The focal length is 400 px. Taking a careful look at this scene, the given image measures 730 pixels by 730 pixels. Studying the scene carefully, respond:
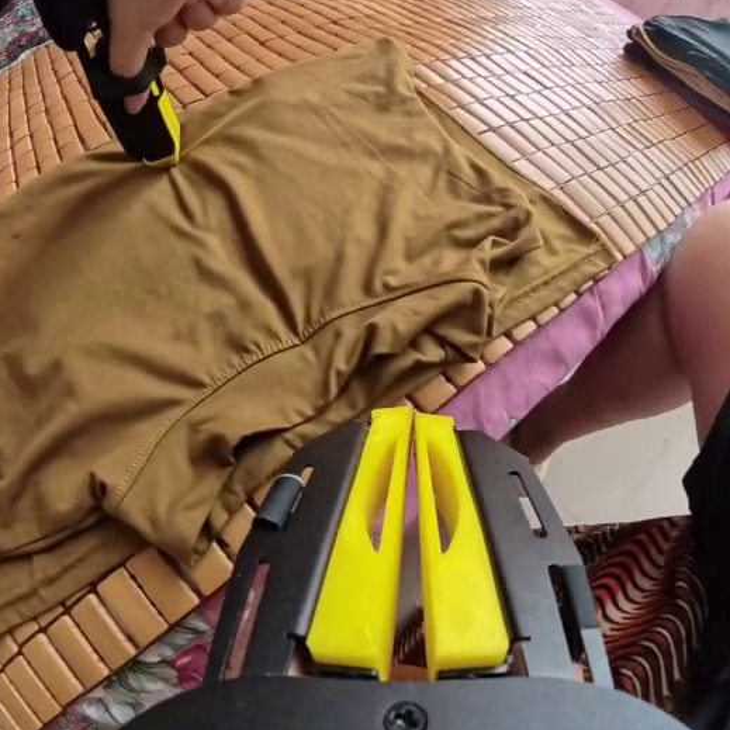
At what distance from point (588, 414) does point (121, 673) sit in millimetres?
513

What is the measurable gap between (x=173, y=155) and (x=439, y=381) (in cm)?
22.5

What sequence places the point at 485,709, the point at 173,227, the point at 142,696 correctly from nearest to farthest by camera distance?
1. the point at 485,709
2. the point at 142,696
3. the point at 173,227

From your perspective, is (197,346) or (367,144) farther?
(367,144)

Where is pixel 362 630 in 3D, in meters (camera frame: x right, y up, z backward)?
(-0.002, -0.046, -0.059)

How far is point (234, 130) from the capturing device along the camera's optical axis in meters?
0.25

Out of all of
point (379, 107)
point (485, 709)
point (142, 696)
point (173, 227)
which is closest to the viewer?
point (485, 709)

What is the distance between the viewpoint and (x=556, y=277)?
22.6 cm

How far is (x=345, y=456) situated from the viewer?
0.329 ft

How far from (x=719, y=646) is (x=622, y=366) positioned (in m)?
0.28

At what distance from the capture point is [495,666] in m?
0.05

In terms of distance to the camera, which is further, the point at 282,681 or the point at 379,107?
the point at 379,107

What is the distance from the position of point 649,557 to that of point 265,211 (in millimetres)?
382

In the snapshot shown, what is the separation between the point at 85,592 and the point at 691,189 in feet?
1.92

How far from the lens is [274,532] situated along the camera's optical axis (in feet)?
0.26

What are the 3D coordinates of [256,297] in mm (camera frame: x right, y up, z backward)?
(-57, 36, -204)

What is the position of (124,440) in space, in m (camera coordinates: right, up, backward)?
(-0.115, -0.033, -0.168)

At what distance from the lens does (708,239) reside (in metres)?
0.24

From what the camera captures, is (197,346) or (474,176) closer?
(197,346)

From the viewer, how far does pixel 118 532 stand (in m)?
0.16

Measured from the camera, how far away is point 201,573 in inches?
6.23

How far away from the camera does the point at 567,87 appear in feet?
1.13

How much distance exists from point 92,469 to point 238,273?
122mm
